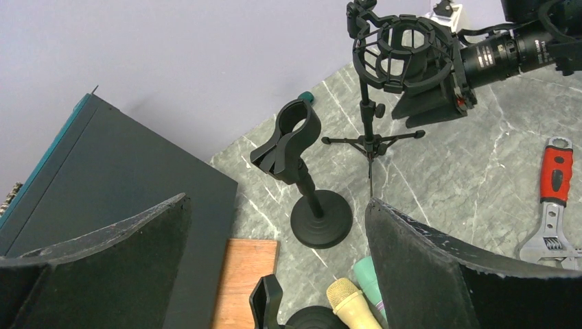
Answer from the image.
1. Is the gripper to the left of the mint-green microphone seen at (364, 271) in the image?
yep
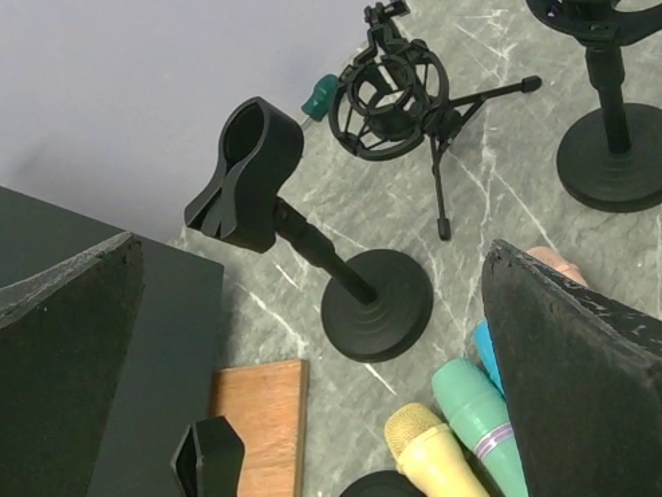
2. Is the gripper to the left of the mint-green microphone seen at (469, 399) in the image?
yep
